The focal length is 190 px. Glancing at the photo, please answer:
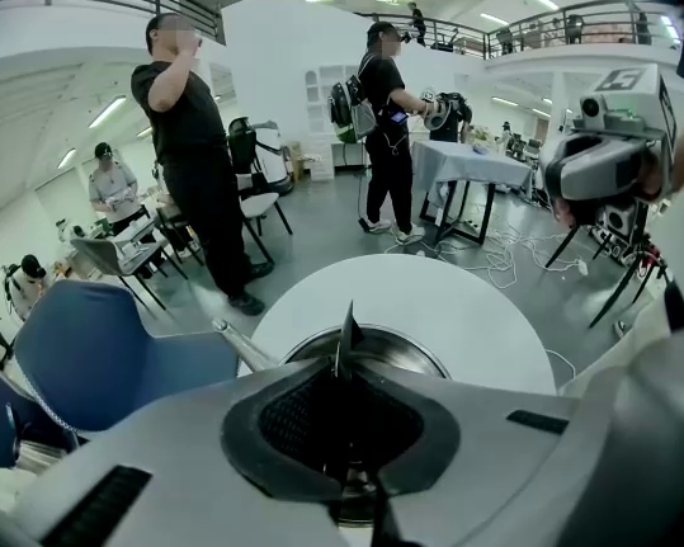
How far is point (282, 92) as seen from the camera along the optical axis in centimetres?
262.0

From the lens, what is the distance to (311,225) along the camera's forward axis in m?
2.046

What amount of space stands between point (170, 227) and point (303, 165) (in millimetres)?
2854

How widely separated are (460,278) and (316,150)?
3590mm

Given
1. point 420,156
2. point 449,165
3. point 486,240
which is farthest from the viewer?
point 486,240

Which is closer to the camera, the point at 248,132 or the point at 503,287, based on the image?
the point at 503,287

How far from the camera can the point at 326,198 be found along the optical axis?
258.3 centimetres

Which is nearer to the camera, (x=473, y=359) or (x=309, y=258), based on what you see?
(x=473, y=359)

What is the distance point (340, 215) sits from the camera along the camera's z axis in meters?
2.167

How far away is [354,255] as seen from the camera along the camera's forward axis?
1.602 m

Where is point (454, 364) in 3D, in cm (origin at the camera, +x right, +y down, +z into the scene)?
(17.9, 14.6, 26.8)

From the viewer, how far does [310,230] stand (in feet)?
6.473

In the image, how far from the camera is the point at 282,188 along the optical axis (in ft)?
9.550

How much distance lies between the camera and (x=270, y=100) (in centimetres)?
273.6

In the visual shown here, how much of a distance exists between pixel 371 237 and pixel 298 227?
807 millimetres

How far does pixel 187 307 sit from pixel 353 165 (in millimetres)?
3665

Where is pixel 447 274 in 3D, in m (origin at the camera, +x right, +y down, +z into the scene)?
(0.232, 0.004, 0.397)

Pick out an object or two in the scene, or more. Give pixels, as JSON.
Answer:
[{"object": "thin dark strip", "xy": [347, 325]}]
